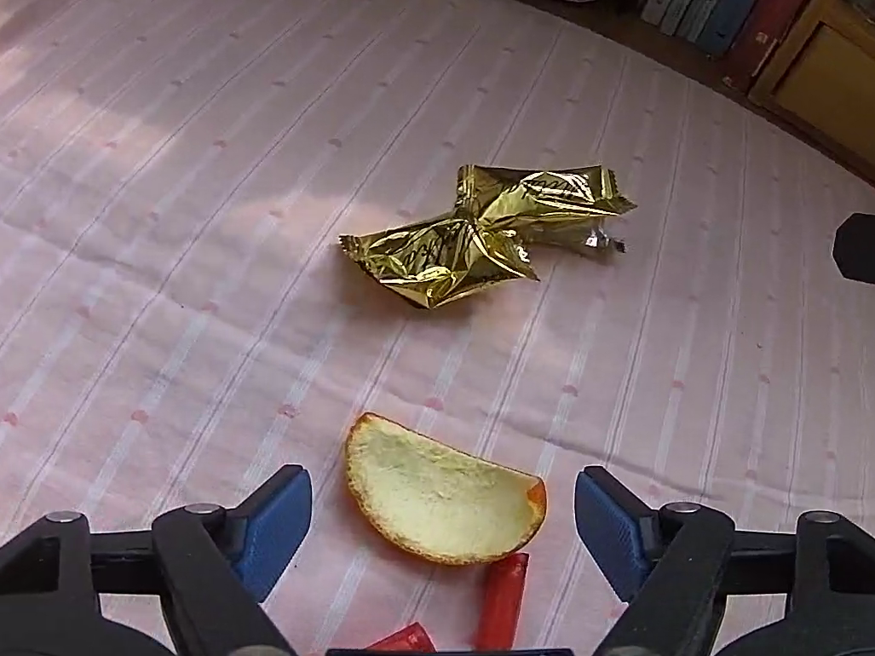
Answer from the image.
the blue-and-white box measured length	not visible
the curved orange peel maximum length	63 mm
